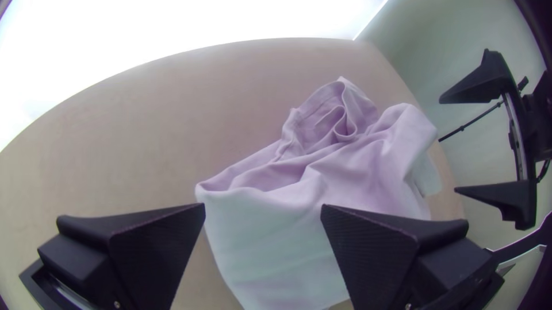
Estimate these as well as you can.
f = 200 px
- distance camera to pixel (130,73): 208 mm
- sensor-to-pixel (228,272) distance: 135 mm
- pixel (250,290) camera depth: 133 mm
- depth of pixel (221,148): 213 mm
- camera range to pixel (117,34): 285 mm
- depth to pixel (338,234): 87 mm
